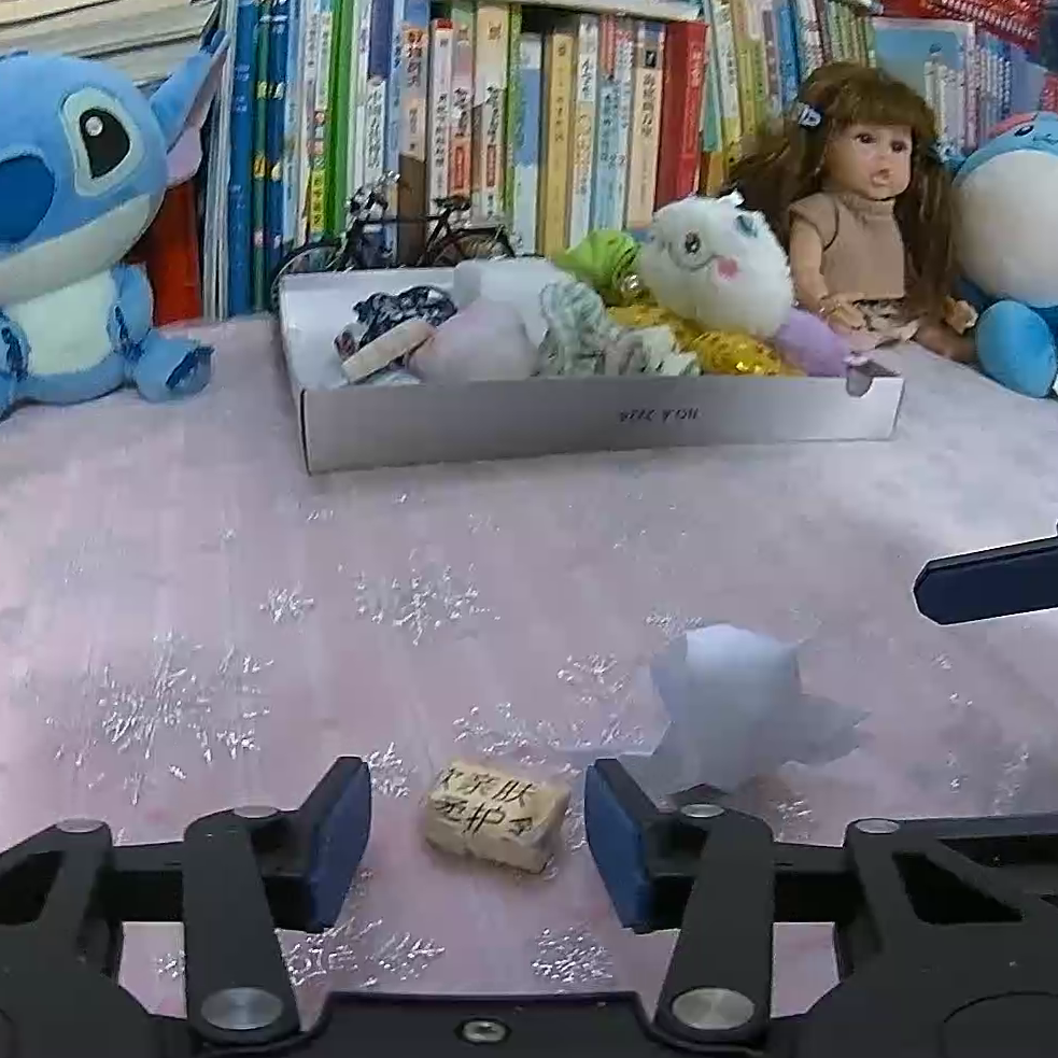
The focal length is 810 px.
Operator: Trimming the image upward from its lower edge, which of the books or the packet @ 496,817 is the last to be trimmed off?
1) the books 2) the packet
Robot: 1)
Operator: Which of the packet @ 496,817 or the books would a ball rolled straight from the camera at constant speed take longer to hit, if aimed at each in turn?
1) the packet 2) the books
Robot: 2)
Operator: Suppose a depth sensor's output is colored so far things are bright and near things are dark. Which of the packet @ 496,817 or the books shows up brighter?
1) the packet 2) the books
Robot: 2)
